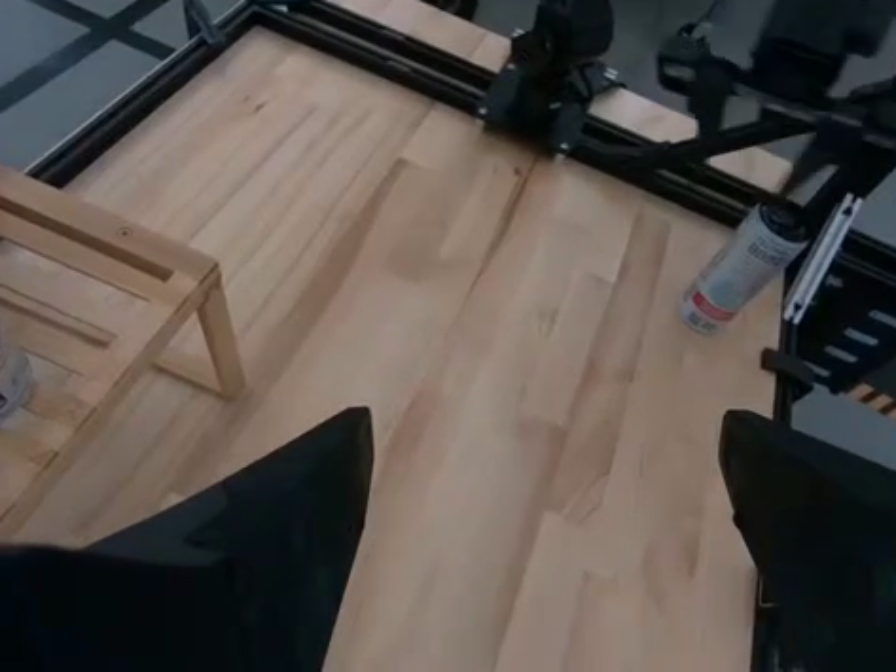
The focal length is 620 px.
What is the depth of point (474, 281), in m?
0.632
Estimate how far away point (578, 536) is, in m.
0.518
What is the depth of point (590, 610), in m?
0.489
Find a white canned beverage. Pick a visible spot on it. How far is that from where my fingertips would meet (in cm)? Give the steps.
Where the fingertips would meet: at (559, 444), depth ≈ 11.0 cm
White canned beverage: at (766, 245), depth ≈ 56.0 cm
Ahead = object depth − fingertip depth = 56.0 − 11.0 = 45.0 cm
Right of the fingertips ≈ 23.2 cm
Down from the fingertips ≈ -10.4 cm
Distance = √(ahead² + right² + down²) = √(45.0² + 23.2² + (-10.4)²) = 51.7 cm
